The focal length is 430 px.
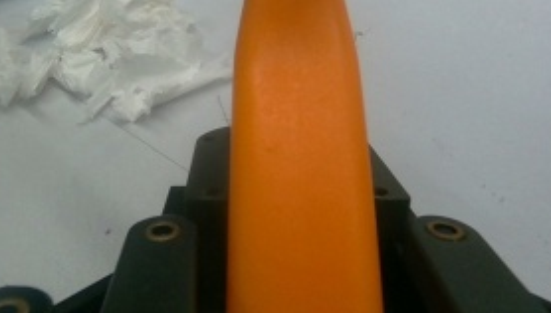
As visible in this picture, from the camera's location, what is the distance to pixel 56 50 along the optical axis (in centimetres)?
26.4

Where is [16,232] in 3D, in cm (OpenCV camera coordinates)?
(-12.3, 3.6, 19.6)

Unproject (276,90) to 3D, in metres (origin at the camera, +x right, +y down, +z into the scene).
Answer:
(0.000, -0.012, 0.077)

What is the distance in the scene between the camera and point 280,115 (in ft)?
0.248

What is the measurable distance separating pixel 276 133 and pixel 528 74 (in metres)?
0.231

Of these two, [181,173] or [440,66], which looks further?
[440,66]

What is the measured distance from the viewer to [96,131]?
23.7 cm

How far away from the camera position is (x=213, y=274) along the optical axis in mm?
80

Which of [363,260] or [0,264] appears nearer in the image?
[363,260]

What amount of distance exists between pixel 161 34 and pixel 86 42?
5.6 cm

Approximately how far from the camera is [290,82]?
0.255 feet

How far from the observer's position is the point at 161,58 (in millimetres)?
248

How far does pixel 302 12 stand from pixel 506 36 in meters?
0.241

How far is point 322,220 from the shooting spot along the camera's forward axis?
0.228 ft

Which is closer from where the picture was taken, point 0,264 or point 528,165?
point 0,264

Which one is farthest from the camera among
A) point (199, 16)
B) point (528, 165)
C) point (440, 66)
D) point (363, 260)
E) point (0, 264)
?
point (199, 16)

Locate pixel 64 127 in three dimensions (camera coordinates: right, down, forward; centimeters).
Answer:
(-12.2, -1.7, 23.9)

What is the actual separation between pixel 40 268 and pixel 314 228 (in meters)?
0.165

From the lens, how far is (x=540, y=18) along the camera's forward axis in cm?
28.4

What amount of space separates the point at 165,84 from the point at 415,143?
14.0 cm

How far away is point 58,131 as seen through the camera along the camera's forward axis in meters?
0.238

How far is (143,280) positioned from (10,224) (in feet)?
0.580

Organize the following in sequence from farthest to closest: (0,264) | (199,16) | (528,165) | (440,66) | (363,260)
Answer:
1. (199,16)
2. (440,66)
3. (528,165)
4. (0,264)
5. (363,260)
